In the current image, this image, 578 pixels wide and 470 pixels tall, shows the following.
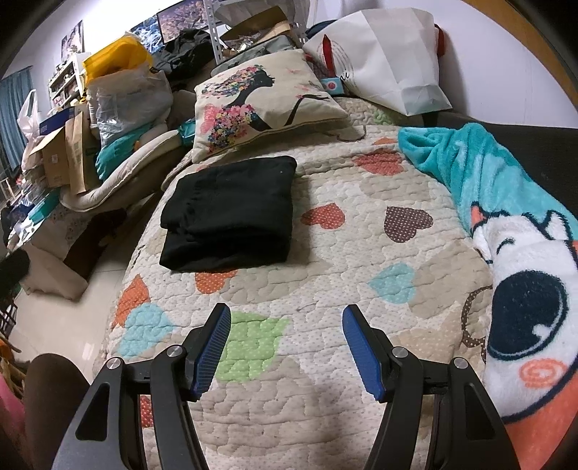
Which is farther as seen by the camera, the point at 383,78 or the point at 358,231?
the point at 383,78

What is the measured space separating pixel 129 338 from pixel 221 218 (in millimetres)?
203

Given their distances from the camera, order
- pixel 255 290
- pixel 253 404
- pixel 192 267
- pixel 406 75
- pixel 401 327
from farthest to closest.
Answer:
pixel 406 75
pixel 192 267
pixel 255 290
pixel 401 327
pixel 253 404

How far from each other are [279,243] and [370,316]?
128 mm

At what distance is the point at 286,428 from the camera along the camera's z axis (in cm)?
13.5

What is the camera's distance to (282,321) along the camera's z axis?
21.6 cm

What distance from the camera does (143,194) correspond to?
0.630m

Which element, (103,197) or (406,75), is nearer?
(406,75)

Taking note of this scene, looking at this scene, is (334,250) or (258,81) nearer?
(334,250)

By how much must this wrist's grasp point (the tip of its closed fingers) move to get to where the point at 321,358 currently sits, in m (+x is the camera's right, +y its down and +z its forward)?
(0.030, 0.062, 0.051)

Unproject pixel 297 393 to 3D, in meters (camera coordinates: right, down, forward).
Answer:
(0.010, 0.121, 0.158)

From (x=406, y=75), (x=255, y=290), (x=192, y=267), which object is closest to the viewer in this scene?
(x=255, y=290)

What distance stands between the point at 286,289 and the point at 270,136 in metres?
0.450

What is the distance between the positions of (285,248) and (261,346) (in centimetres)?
11.4

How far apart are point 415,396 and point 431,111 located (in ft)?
2.045

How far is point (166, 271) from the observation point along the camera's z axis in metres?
0.291

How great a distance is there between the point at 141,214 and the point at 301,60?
49.38 inches

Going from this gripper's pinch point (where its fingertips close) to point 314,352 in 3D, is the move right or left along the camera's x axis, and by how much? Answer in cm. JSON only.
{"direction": "right", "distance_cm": 2.5}

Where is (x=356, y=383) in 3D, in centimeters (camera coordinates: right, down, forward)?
(5.8, 11.2, 15.5)

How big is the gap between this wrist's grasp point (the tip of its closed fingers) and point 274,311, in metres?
0.102

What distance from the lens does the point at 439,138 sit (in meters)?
0.300

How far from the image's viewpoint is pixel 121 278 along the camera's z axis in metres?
0.828

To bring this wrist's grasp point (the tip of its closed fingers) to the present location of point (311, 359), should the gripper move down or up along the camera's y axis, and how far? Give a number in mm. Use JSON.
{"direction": "down", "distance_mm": 63}

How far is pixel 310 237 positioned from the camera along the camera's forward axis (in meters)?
0.297

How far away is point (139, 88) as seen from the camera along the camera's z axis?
0.583 m

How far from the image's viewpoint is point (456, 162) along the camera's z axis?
0.258 metres

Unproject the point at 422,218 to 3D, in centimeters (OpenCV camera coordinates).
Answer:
(19.4, -4.3, 27.3)
